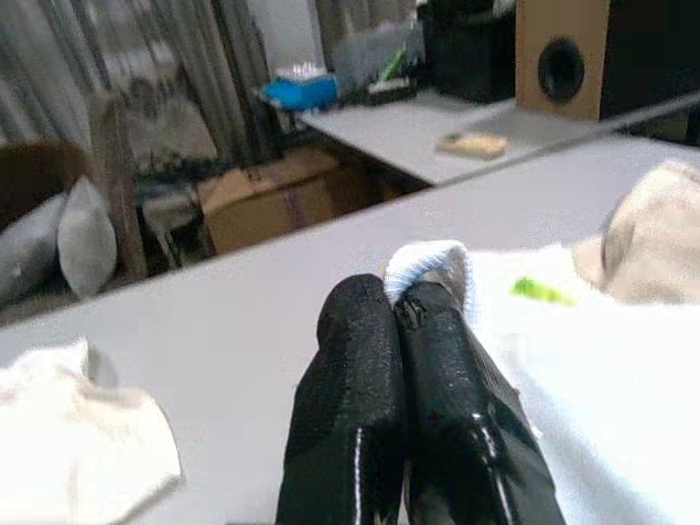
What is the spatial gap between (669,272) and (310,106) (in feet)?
3.614

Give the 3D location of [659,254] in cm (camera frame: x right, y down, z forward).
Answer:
(24.8, -0.7, 35.6)

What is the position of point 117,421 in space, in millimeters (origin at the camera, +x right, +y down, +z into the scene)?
(-174, 119, 335)

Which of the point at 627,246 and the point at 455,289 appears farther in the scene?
the point at 627,246

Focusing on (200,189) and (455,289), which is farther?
(200,189)

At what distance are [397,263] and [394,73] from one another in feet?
4.207

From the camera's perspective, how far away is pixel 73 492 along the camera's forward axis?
0.933 feet

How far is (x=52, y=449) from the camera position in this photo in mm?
308

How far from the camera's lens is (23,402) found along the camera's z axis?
371mm

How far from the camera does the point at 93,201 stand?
115.9 centimetres

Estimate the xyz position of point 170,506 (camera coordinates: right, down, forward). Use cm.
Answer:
(-11.5, 15.7, 28.7)

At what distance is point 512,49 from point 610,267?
0.718m

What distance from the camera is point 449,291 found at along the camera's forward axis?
0.091 metres

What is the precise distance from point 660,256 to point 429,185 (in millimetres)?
363

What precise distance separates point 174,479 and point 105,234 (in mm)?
962

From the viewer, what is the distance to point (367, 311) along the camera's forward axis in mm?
76

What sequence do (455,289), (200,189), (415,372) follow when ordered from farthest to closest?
(200,189) > (455,289) > (415,372)

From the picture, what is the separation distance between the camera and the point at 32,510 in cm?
27.3

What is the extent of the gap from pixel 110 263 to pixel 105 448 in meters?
0.934

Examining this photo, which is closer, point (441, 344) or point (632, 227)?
point (441, 344)

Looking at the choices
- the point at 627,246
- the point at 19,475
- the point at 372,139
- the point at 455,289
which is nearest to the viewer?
the point at 455,289

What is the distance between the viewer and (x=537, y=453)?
6.2 centimetres

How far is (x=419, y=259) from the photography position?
9.5 centimetres
